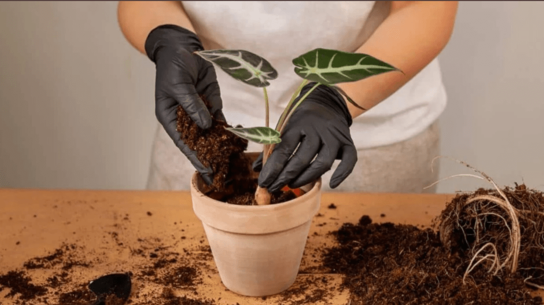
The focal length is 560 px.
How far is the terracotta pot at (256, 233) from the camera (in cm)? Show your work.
Endpoints: (192, 206), (320, 206)
Real span ≈ 20.9 cm
Apparent span = 320 - 192 = 128 px
Distance from the camera = focal length × real span / apparent span = 560 × 20.9 / 128 = 91.4 cm
